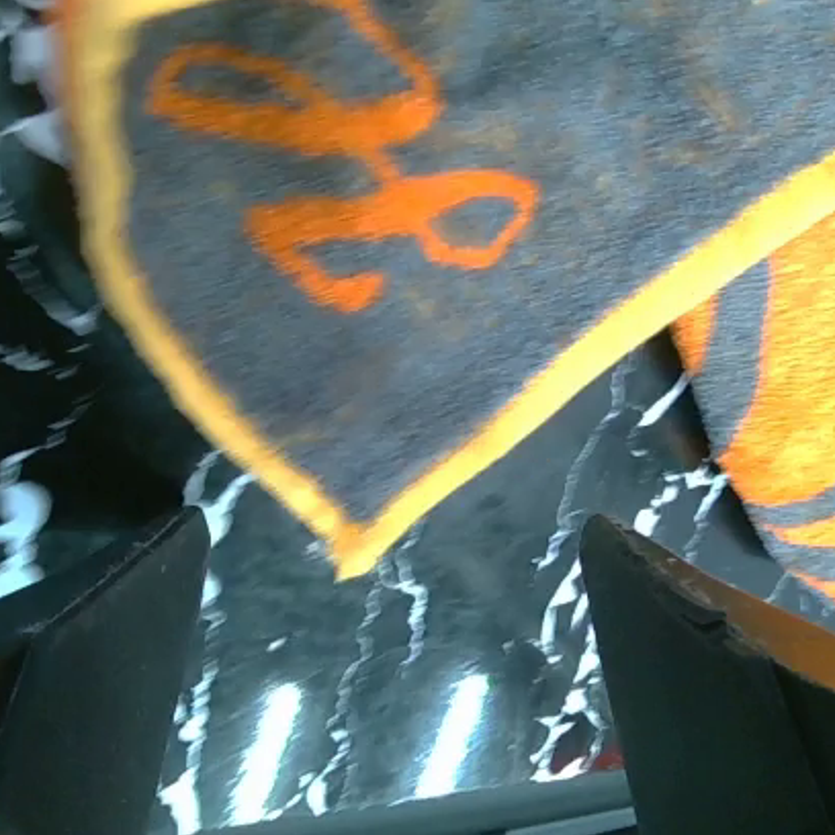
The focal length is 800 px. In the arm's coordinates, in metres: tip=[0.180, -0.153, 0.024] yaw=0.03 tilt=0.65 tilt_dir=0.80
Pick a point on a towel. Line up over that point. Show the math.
Towel: pixel (402, 181)
Going straight down, the gripper lands at: (369, 514)
Gap right in the image ≈ 0.007 m
Gap up in the image ≈ 0.063 m
Image right, in the arm's axes = (cos(yaw), sin(yaw)) = (cos(0.03), sin(0.03)) = (1.000, 0.030)
Image up, in the arm's axes = (-sin(yaw), cos(yaw)) = (-0.030, 1.000)
Move = gap right * image right + gap up * image up = 0.007 * (1.000, 0.030) + 0.063 * (-0.030, 1.000) = (0.005, 0.063) m
Goal = tip + move = (0.180, -0.153) + (0.005, 0.063) = (0.185, -0.090) m
Distance to move = sqrt(0.005^2 + 0.063^2) = 0.063 m
Lined up to begin with (within 0.02 m)? 0.063 >= 0.02, so no
